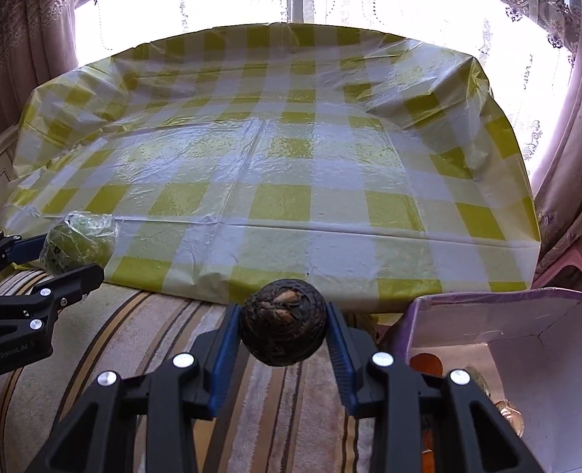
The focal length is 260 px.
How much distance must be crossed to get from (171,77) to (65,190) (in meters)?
0.401

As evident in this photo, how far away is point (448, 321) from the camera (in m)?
0.205

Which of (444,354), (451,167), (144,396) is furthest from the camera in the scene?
(451,167)

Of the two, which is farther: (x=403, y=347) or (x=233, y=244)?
(x=233, y=244)

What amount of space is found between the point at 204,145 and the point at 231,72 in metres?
0.319

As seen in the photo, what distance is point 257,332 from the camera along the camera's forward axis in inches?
3.99

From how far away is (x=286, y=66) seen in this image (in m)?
0.522

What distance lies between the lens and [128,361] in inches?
5.13

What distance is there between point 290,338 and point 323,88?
0.523 m

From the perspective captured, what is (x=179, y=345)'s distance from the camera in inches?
5.93

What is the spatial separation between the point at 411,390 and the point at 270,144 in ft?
1.086

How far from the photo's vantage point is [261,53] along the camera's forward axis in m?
0.535

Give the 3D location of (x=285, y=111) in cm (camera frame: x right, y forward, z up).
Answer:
(-0.9, 42.6, 21.8)

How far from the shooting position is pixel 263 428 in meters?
0.118

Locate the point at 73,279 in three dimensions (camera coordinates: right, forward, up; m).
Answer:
(-0.131, 0.118, -0.025)

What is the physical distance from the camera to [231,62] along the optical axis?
1.765ft

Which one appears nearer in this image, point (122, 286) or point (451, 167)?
point (122, 286)

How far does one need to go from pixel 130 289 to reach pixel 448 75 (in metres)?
0.498

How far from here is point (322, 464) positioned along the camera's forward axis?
10.7 centimetres

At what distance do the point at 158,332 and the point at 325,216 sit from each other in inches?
6.80

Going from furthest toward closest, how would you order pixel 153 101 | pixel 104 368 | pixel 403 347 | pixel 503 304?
pixel 153 101, pixel 503 304, pixel 403 347, pixel 104 368

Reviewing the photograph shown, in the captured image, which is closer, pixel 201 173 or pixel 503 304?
pixel 503 304

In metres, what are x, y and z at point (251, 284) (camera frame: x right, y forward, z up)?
(-0.029, 0.194, -0.036)
